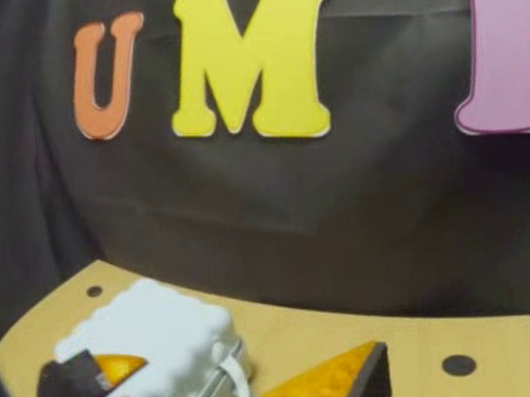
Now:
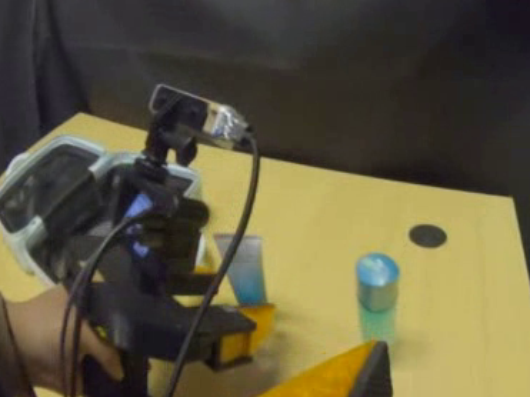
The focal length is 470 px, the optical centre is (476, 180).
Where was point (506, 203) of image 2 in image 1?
[524, 320]
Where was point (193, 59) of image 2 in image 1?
[206, 220]
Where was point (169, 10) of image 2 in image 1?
[174, 172]
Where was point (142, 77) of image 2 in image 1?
[155, 232]
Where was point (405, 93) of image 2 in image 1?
[413, 237]
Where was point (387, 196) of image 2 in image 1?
[414, 333]
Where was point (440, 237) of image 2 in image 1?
[470, 365]
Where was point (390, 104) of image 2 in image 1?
[401, 249]
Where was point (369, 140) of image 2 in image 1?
[387, 283]
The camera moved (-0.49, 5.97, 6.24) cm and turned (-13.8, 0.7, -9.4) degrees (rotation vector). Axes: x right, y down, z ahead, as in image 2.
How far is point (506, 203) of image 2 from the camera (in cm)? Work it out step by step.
Match in image 1: (524, 320)
Lens distortion: too large to triangulate
Estimated depth ≈ 84.4 cm
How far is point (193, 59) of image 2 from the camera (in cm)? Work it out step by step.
Match in image 1: (206, 220)
Lens distortion: too large to triangulate
Estimated depth ≈ 71.7 cm
